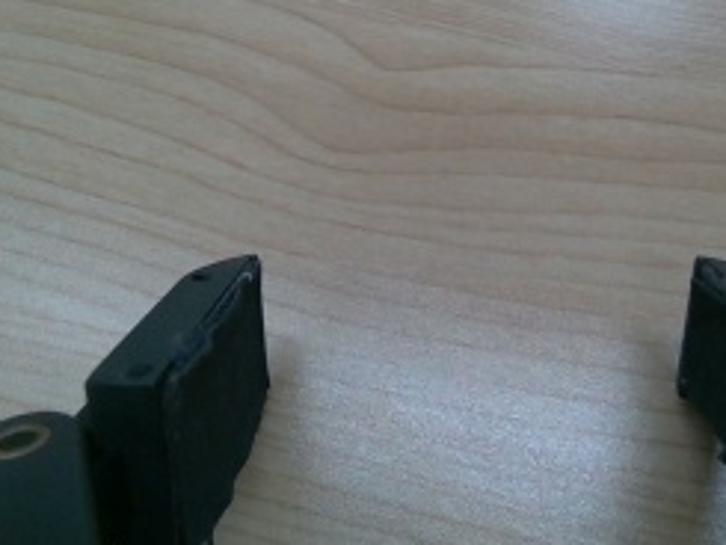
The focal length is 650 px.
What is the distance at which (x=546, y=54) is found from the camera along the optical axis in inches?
5.53

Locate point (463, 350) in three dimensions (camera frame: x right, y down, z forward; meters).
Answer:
(0.017, 0.013, 0.109)

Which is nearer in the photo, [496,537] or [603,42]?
[496,537]

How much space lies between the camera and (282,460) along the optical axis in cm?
10.3

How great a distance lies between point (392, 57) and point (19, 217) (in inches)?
3.25

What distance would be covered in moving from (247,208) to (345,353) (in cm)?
3.6

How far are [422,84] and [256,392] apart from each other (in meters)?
0.077

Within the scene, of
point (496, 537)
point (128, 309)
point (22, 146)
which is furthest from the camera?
point (22, 146)

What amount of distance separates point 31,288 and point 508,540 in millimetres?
93

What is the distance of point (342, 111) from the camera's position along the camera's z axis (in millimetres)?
136

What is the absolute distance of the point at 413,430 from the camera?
4.06 inches

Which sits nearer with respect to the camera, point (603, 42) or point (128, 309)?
point (128, 309)

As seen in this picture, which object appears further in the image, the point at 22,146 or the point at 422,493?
the point at 22,146

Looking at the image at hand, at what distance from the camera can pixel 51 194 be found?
13.1 centimetres

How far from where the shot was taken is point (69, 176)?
133mm

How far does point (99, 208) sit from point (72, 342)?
0.028 m

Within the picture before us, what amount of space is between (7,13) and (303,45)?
72 millimetres

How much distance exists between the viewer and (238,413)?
8.2 centimetres

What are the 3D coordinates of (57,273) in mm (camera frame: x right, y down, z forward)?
(-55, 0, 122)

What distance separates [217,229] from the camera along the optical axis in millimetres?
124

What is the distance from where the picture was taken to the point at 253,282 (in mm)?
89

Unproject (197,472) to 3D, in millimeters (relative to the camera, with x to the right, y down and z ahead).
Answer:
(-17, 21, 70)

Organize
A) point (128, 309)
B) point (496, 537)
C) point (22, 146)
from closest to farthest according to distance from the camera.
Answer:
point (496, 537)
point (128, 309)
point (22, 146)
